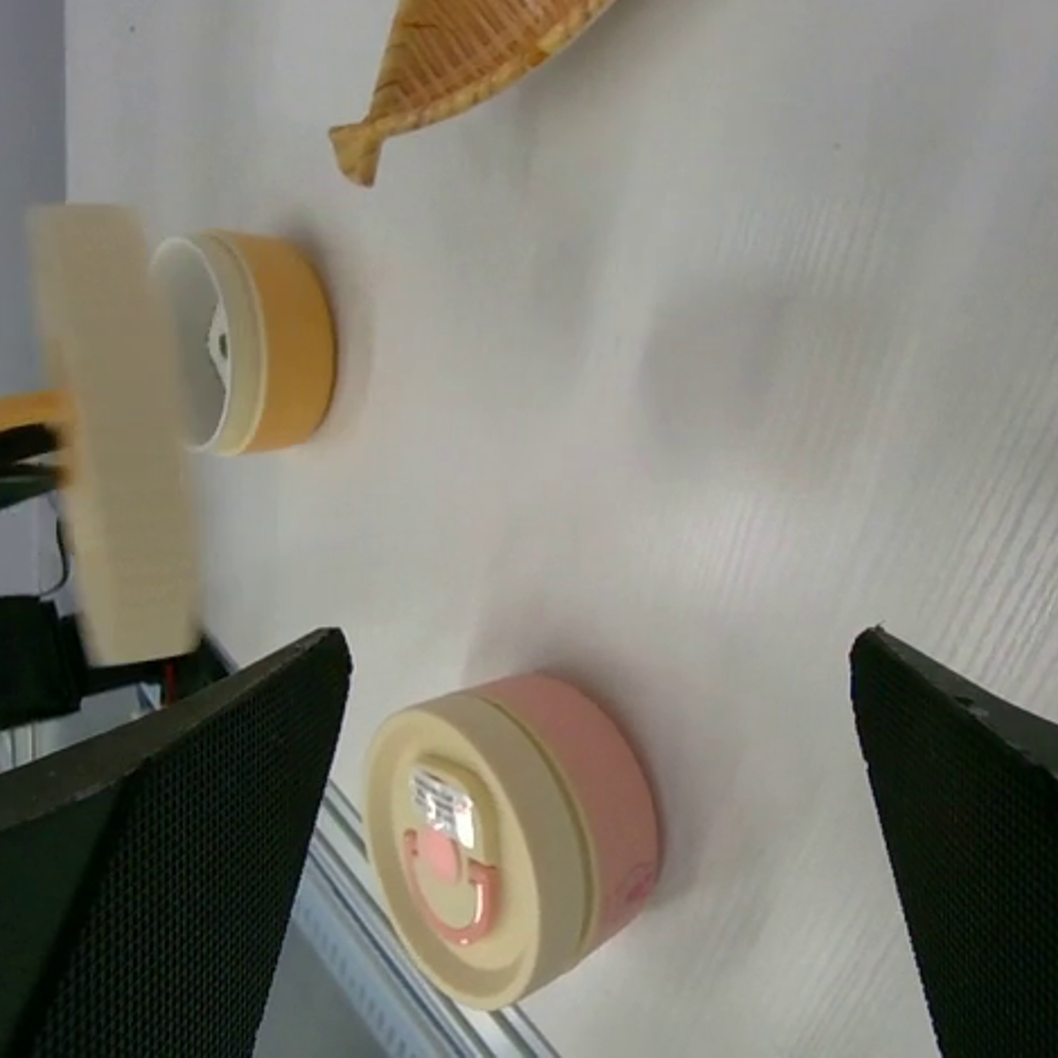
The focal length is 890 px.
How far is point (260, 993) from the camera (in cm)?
11.3
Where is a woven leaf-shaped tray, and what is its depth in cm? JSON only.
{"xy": [481, 43], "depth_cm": 32.3}
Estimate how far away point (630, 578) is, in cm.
33.7
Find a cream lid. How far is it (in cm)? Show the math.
Location: (515, 844)
Opposite edges: (426, 705), (526, 992)
Size in the image = √((526 - 426)² + (992 - 705)²) = 304 px
Actual size ≈ 10.7 cm
Depth = focal length · actual size / size in the image = 890 · 10.7 / 304 = 31.3 cm
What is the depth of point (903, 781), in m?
0.123
